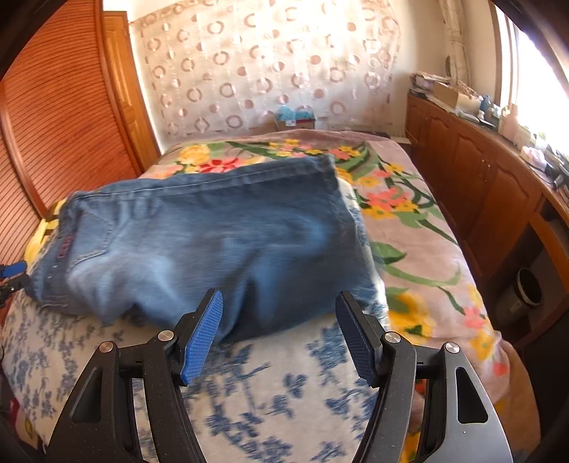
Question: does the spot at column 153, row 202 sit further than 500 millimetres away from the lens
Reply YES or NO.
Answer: NO

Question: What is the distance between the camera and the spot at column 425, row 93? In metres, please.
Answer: 1.155 metres

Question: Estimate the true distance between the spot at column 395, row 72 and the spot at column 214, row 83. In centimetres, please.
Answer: 157.3 centimetres

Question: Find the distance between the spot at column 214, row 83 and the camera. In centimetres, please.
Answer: 153.2 centimetres

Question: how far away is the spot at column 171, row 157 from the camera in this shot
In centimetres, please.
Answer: 115.5 centimetres

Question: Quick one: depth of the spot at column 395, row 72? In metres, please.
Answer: 1.259 metres

